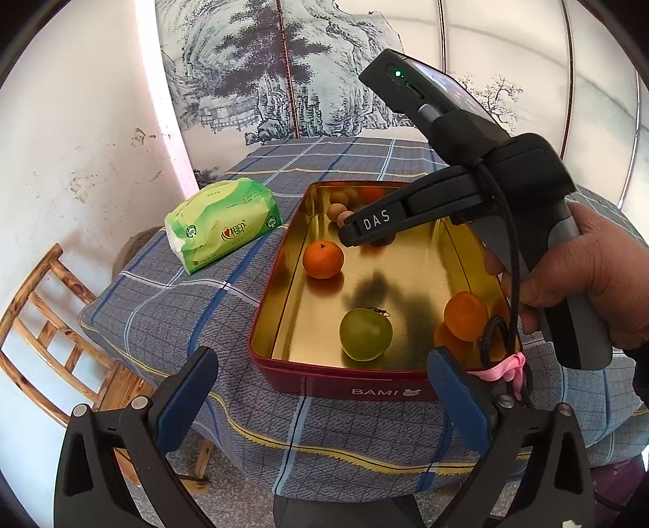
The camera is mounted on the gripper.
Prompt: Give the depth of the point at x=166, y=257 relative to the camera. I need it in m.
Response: 0.301 m.

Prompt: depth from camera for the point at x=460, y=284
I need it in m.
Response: 0.222 m.

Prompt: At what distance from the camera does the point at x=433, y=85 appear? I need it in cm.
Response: 8.3 cm.

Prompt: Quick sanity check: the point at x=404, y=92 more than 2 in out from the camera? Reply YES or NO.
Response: YES.

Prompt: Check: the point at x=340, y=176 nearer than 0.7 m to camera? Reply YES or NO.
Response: YES.

